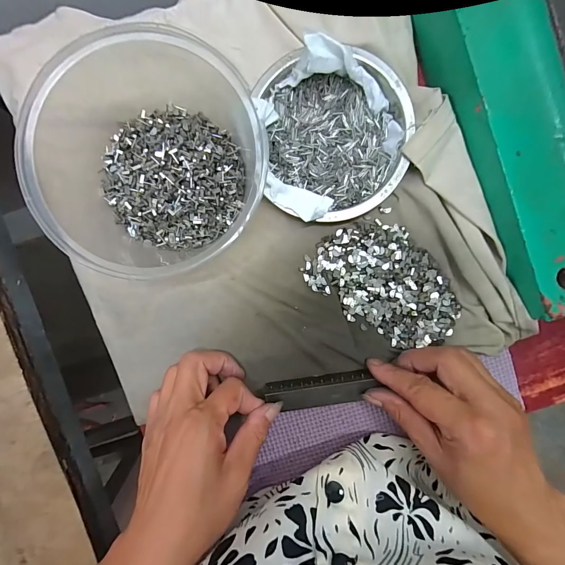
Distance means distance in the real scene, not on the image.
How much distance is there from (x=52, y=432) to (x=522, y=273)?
36.1 centimetres

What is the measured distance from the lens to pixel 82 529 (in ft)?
0.795

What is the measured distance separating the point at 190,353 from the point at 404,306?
0.167 meters

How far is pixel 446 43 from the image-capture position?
228 mm

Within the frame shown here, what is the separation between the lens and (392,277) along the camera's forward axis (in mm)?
254

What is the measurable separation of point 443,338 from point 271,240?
157mm

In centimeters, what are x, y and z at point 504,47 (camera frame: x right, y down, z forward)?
(14.0, -14.9, 20.6)

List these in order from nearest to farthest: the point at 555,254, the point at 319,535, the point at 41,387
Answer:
1. the point at 319,535
2. the point at 555,254
3. the point at 41,387

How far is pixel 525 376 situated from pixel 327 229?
0.698 feet

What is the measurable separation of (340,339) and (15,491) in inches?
10.36

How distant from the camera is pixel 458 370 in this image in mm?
211

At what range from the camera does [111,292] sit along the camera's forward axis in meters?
0.262

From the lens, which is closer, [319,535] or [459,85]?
[319,535]

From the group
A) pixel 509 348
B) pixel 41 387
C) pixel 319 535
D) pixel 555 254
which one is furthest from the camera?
pixel 509 348

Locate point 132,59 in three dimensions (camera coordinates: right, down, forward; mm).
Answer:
(-89, -133, 195)

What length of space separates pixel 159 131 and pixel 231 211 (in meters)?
0.075

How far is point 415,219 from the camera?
0.254m

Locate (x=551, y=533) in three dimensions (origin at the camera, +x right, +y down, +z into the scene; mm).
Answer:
(166, 155, 201)

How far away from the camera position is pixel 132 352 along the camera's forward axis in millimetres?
266

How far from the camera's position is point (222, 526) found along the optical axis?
19.2cm

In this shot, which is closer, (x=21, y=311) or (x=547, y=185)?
(x=547, y=185)

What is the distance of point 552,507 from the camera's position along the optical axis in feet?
0.667

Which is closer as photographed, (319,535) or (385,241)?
(319,535)
